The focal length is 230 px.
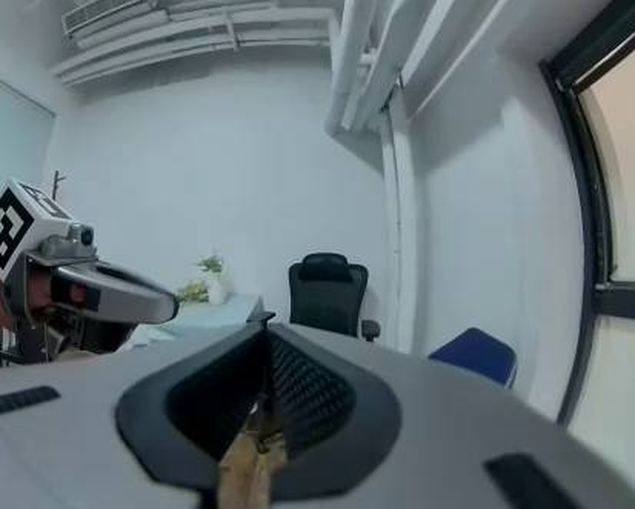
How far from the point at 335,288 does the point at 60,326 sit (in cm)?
143.5

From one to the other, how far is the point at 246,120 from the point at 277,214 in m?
0.82

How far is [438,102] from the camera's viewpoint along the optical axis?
3.565 feet

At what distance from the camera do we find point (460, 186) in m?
1.04

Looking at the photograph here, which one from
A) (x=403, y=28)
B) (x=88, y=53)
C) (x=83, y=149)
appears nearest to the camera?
(x=403, y=28)

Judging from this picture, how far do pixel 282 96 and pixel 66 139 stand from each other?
2.37 meters

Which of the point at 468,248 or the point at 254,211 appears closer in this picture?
the point at 468,248

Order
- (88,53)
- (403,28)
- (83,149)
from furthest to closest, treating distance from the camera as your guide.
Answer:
(83,149) > (88,53) > (403,28)

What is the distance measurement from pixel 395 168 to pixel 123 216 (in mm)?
2099

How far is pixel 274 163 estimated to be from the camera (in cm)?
162.8

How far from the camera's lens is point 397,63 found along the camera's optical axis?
888 mm

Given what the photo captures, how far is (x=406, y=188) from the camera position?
118.1 cm

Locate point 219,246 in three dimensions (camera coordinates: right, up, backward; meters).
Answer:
(-0.714, 0.043, -1.600)

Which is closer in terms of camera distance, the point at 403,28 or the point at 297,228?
the point at 403,28

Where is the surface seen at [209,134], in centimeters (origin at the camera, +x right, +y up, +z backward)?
(-84.5, 96.6, -157.1)

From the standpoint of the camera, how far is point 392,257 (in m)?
1.34

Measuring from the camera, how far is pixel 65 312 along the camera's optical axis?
0.13m

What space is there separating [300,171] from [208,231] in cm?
83.0

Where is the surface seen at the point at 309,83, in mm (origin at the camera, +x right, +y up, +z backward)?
(-3, 1411, -1640)

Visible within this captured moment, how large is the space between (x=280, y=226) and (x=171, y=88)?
1696 millimetres

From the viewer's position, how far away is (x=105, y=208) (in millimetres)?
1478

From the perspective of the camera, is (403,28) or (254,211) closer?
(403,28)

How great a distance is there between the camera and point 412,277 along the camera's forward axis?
1198 millimetres
